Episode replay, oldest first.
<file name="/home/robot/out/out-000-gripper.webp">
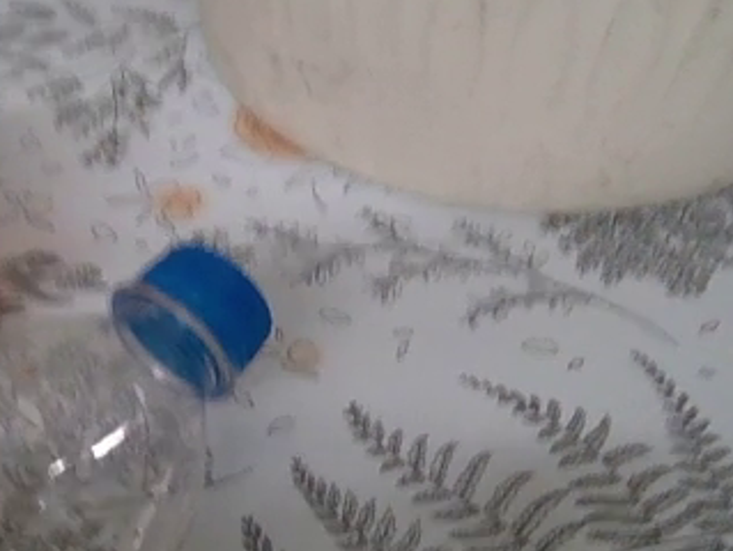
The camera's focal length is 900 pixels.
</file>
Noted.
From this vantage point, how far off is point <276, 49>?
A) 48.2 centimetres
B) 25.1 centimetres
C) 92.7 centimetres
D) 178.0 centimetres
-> B
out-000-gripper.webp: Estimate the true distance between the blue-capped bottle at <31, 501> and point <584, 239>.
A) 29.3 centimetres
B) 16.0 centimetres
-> B
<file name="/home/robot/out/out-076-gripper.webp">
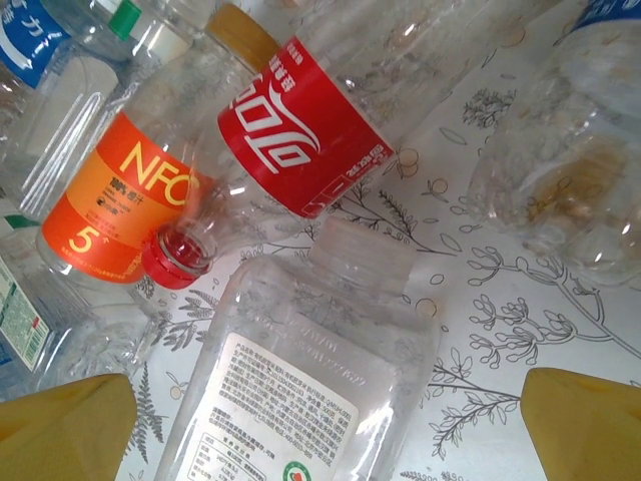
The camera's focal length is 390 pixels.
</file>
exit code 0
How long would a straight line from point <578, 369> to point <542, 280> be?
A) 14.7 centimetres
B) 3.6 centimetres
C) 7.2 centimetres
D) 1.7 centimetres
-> B
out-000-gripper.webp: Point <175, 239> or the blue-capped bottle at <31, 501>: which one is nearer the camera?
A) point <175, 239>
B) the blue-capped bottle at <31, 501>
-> B
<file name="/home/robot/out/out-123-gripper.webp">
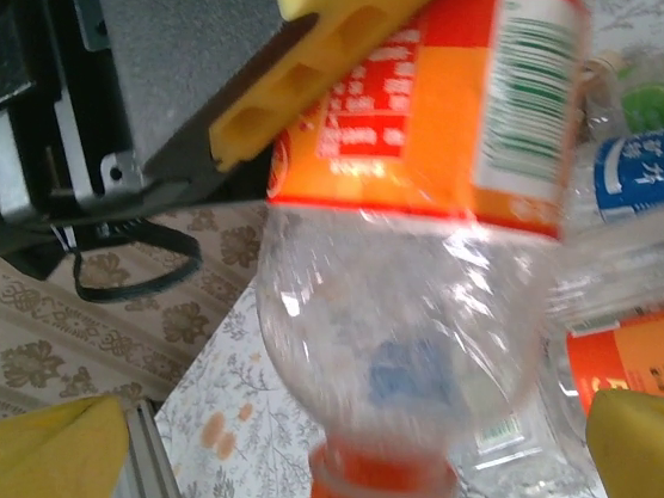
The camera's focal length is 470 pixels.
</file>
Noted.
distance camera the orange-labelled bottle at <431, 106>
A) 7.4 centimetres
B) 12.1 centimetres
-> A
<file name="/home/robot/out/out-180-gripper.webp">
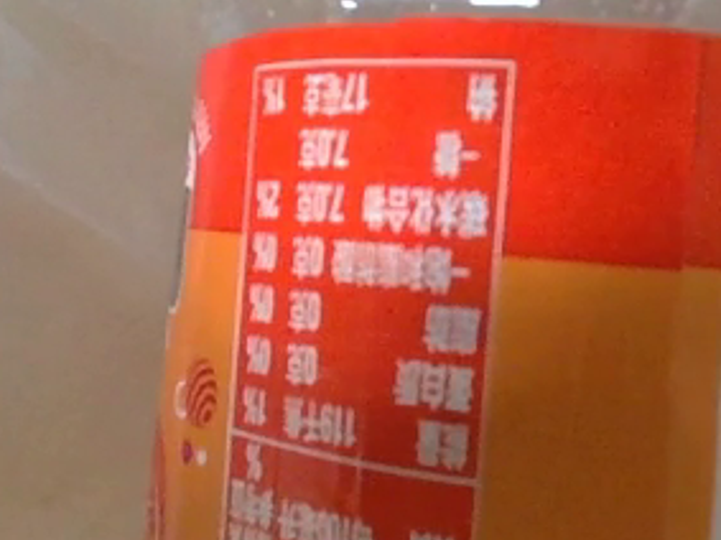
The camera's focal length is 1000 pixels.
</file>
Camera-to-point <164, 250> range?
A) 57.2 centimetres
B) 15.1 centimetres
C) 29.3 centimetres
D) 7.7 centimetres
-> B
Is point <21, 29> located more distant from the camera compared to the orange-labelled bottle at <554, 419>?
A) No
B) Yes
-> B
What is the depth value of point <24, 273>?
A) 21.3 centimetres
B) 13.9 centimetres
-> B
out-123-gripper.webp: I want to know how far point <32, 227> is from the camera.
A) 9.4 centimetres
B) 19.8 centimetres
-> A
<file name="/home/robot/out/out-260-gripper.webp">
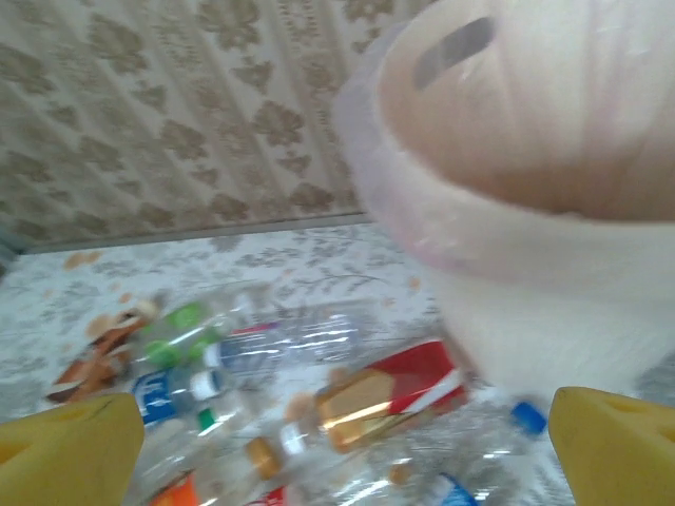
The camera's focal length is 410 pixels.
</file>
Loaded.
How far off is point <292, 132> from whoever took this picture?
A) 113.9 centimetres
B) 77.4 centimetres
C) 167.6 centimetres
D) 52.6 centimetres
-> D
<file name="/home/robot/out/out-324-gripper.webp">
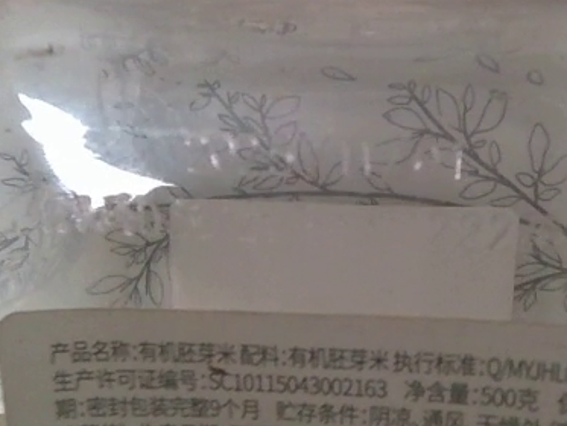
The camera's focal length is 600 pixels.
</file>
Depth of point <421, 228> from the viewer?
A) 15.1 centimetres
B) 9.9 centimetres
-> B
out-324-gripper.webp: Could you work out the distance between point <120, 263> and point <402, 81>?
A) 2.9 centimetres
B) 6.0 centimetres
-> B
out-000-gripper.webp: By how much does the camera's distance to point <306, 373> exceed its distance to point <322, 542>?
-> 2.9 centimetres
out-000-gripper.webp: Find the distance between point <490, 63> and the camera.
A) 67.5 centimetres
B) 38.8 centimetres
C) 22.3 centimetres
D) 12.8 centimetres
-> C
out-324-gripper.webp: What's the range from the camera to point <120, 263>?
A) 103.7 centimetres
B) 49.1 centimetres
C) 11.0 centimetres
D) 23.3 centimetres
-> C
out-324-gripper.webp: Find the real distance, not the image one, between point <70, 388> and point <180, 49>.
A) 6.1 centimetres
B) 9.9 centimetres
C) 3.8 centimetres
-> A
